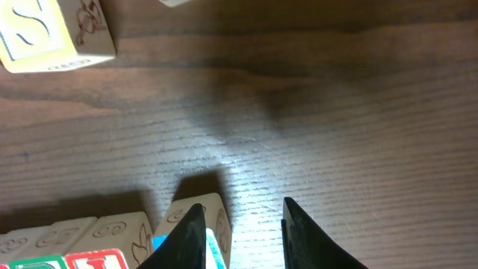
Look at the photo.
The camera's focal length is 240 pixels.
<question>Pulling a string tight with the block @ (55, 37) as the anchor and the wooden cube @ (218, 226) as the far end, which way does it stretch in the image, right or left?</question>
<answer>right</answer>
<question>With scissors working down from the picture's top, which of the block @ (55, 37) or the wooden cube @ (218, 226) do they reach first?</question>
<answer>the block</answer>
